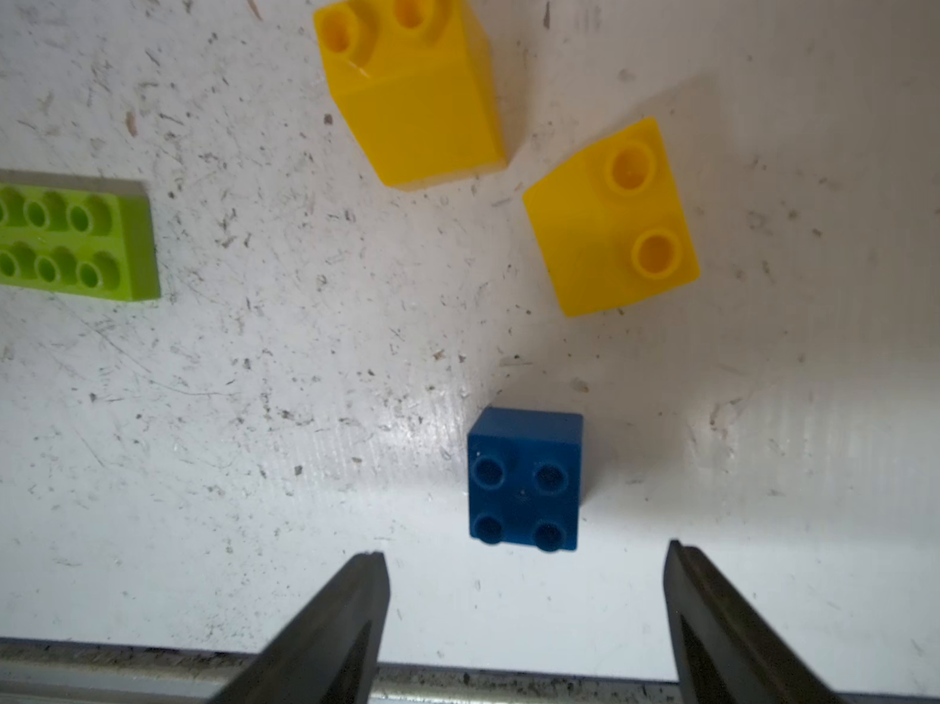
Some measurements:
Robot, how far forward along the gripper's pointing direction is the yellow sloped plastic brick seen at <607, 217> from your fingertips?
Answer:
~0.026 metres
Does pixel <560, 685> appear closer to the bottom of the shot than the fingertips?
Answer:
yes
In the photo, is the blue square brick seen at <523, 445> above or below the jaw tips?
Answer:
above
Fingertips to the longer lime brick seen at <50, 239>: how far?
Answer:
~0.176 metres
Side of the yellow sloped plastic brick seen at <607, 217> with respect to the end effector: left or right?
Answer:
right
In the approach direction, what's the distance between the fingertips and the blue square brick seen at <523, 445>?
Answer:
~0.025 metres
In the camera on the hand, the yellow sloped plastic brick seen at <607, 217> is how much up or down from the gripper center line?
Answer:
0.073 metres up
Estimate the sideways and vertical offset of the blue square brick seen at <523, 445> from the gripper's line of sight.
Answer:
0.001 metres right / 0.017 metres up
